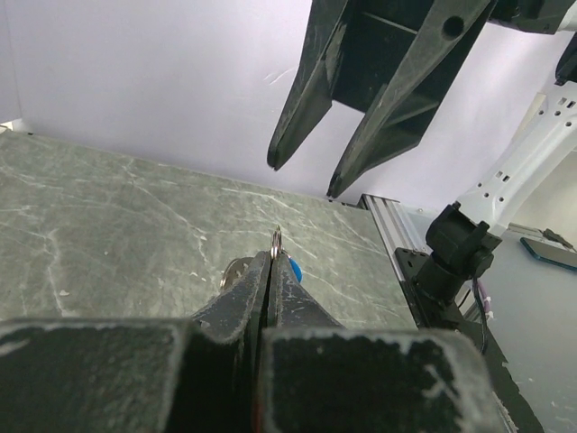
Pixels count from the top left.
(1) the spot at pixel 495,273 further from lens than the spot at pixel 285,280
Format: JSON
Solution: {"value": true}
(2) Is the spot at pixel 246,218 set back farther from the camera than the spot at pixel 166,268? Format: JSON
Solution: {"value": true}
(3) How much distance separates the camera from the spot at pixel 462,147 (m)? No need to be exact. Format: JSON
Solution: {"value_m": 0.74}
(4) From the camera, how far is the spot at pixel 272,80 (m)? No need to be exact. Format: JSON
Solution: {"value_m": 0.65}
